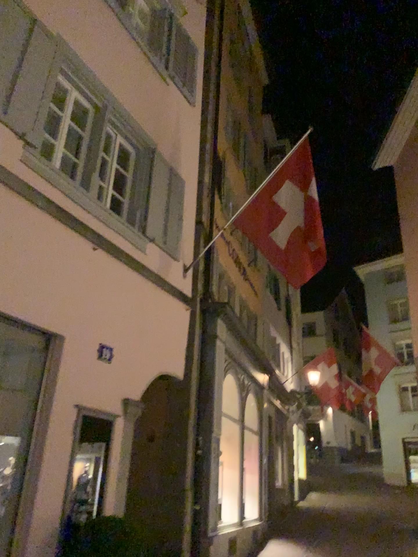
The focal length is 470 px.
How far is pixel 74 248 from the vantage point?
14.2ft

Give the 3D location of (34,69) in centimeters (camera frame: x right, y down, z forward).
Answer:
(-154, -181, 415)

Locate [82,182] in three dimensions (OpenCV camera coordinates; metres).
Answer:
(-1.27, -0.91, 4.73)

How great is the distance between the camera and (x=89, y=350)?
431 cm

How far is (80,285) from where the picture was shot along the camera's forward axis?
4.34 metres

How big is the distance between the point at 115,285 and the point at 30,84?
6.59 feet

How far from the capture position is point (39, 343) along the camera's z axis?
13.5 ft

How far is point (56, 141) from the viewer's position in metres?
4.34

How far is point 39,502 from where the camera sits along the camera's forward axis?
11.6 ft

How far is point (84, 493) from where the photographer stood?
13.1 ft

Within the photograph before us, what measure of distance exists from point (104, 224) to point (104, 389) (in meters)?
1.65

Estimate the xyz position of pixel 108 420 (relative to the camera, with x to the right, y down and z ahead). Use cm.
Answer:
(-94, 139, 440)

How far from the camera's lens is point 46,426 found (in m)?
3.76

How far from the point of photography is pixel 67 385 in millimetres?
3994
